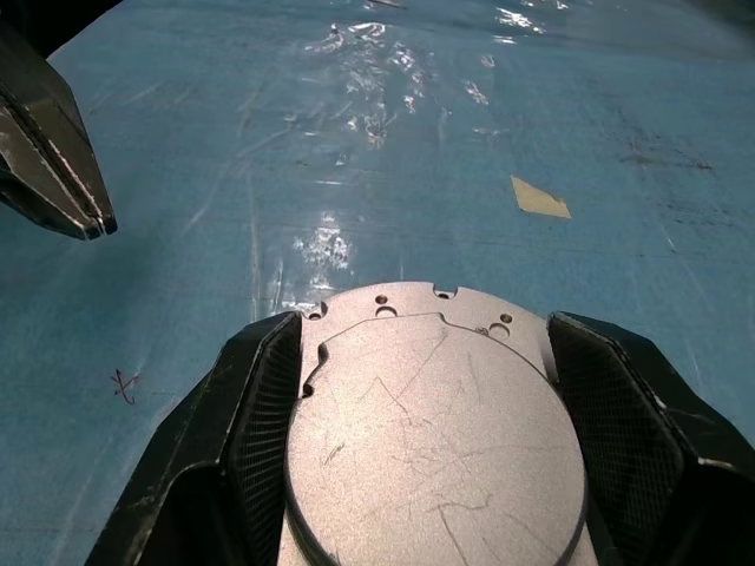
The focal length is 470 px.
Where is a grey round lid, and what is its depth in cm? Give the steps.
Position in the image: (433, 447)
Endpoints: (289, 439), (576, 439)
Span in the image = 576 - 289 = 287 px
Real span ≈ 5.0 cm
Distance = focal length · real span / span in the image = 470 · 5.0 / 287 = 8.2 cm
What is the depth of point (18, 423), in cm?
12.8
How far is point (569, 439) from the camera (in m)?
0.080
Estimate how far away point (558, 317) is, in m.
0.101
